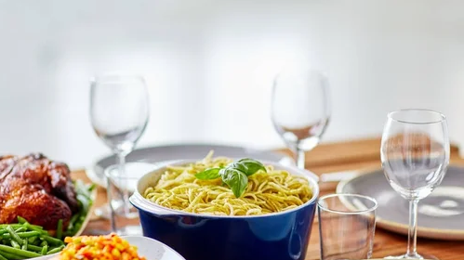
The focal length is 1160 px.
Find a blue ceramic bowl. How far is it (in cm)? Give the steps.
Position in the image: (231, 238)
Endpoints: (141, 225), (307, 245)
Size in pixels = sqrt((307 - 141)^2 + (245 - 225)^2) = 167 px
Actual size: about 17.6 cm
Depth = focal length * actual size / size in pixels = 1160 * 17.6 / 167 = 122.3 cm
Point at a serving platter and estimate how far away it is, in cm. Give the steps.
Position in the image: (184, 155)
Endpoints: (86, 170), (290, 157)
Size in pixels = sqrt((290 - 86)^2 + (170 - 157)^2) = 204 px
Actual size: about 29.4 cm
Depth = focal length * actual size / size in pixels = 1160 * 29.4 / 204 = 167.2 cm
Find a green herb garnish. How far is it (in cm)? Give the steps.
Position in the image: (233, 174)
Endpoints: (197, 178), (265, 170)
Size in pixels = sqrt((265 - 197)^2 + (178 - 170)^2) = 68 px
Actual size: about 7.5 cm
Depth = focal length * actual size / size in pixels = 1160 * 7.5 / 68 = 127.9 cm
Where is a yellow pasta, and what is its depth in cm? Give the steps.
Position in the image: (221, 196)
Endpoints: (145, 190), (311, 192)
Size in pixels = sqrt((311 - 145)^2 + (192 - 190)^2) = 166 px
Actual size: about 18.3 cm
Depth = focal length * actual size / size in pixels = 1160 * 18.3 / 166 = 127.9 cm
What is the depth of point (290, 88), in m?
1.48
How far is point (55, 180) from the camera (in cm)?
140.9
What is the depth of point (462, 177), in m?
1.53
